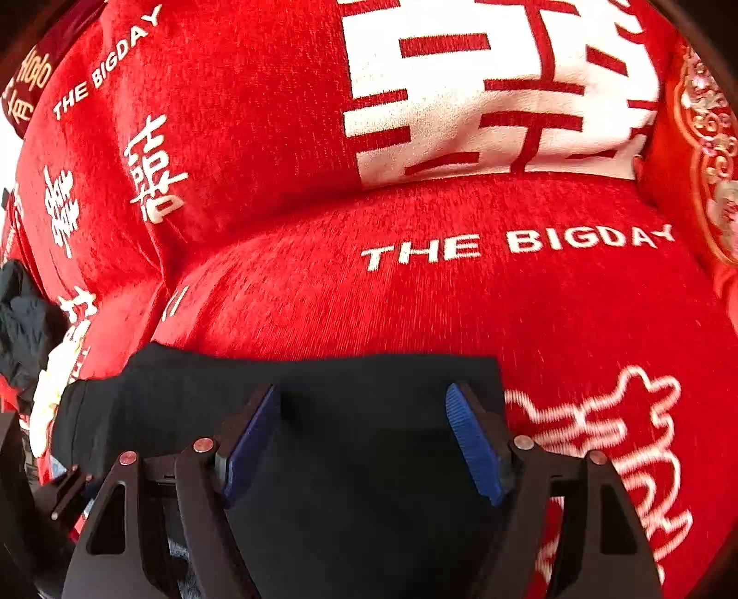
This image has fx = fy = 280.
Estimate, in the real 3D scene, the distance from the surface at (276,95) to the surface at (450,213).
A. 406 millimetres B. 191 millimetres
B.

Estimate, in the real 3D scene, the distance from the surface at (211,202) to the surface at (441,533).
A. 611 millimetres B. 350 millimetres
B.

Estimate, in the real 3D scene, the distance from the surface at (464,337) to the surface at (333,495).
A. 112 millimetres B. 38 millimetres C. 65 millimetres D. 191 millimetres
A.

